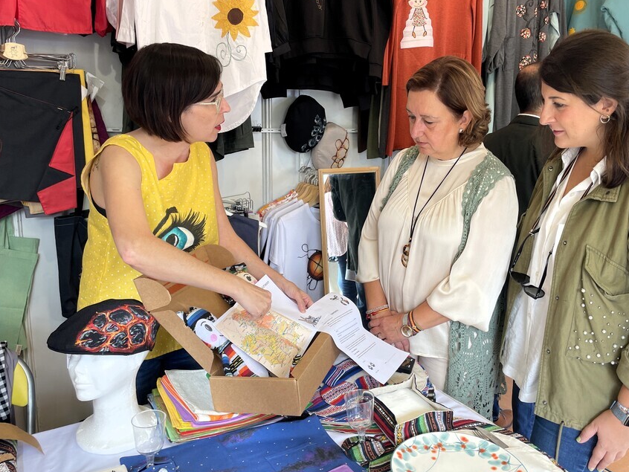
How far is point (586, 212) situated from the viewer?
1333 millimetres

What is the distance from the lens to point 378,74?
286 centimetres

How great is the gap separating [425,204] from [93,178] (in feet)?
3.22

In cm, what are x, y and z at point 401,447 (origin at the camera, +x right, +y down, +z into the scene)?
(18, 45, 116)

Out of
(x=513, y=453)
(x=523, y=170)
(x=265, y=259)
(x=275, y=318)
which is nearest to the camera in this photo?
(x=513, y=453)

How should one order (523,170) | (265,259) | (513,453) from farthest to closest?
(265,259) → (523,170) → (513,453)

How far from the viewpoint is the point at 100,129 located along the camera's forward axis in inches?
94.8

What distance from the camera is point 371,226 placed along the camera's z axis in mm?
1967

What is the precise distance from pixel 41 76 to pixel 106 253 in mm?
1067

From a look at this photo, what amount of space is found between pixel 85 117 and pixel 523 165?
1.82 meters

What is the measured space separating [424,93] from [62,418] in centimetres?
217

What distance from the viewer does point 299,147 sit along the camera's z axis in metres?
3.07

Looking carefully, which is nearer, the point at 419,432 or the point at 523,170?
the point at 419,432

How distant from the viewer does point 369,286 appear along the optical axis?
6.32 ft

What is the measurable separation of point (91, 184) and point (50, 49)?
1.22 meters

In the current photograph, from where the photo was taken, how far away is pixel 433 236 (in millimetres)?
1670

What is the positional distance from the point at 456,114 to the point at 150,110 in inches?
35.8

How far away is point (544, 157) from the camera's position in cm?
175

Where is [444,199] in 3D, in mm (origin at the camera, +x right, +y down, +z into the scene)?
(401, -112, 1679)

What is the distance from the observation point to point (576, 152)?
4.83 feet

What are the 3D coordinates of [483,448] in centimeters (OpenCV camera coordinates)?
(36, 46, 117)

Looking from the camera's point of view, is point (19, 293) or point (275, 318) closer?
point (275, 318)

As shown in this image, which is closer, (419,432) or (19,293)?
(419,432)
